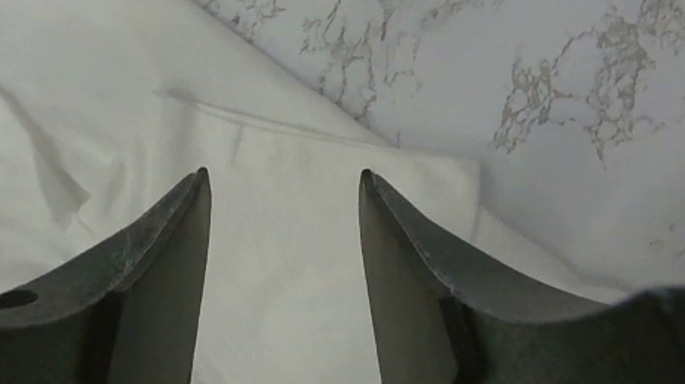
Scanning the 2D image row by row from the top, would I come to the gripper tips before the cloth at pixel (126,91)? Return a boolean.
False.

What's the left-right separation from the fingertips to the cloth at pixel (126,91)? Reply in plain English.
Something like 3.5 inches to the left.

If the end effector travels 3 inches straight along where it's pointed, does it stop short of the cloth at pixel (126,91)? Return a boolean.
true

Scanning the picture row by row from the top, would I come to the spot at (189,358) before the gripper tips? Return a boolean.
False.

